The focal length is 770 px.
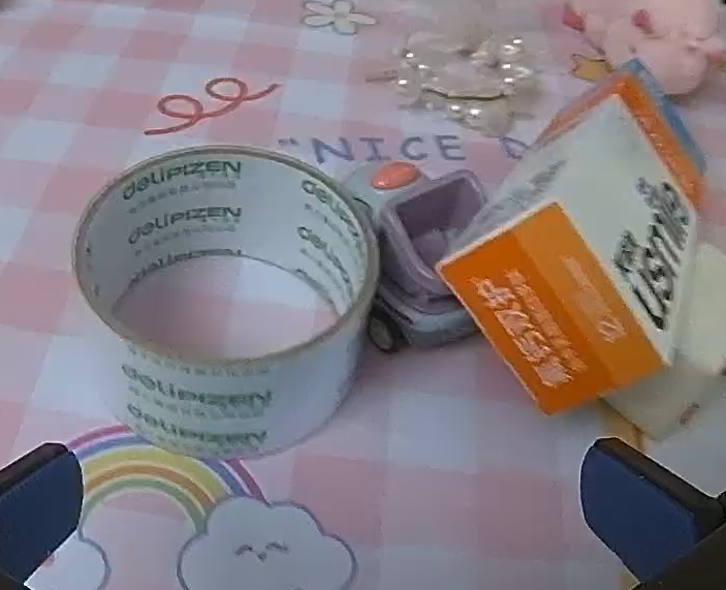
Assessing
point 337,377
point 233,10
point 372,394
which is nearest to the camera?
point 337,377

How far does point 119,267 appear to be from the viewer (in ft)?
0.764

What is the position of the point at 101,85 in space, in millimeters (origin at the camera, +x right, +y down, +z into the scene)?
(-115, -92, 317)

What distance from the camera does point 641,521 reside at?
11.6 cm

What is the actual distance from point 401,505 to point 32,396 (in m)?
0.113

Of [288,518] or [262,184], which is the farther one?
[262,184]

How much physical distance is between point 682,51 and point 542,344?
225 mm

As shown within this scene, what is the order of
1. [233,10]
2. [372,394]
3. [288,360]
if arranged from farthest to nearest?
[233,10] > [372,394] > [288,360]

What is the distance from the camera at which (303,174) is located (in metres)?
0.230

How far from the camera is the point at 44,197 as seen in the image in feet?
0.878

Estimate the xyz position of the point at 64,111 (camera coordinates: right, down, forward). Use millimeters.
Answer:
(-126, -77, 302)

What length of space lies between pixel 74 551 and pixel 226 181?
12.0 centimetres

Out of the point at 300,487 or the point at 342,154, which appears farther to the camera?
the point at 342,154

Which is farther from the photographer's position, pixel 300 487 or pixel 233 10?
pixel 233 10

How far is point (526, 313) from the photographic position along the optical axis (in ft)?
0.637

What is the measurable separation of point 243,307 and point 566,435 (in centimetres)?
11.2

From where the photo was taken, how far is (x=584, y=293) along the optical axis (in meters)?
0.184

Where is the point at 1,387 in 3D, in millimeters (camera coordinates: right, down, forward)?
(-109, 29, 214)

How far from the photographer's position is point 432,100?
1.084ft

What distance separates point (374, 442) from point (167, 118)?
0.548 ft

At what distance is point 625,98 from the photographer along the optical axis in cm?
24.7

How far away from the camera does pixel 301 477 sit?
21.3 cm

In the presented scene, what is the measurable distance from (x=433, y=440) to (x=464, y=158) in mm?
139
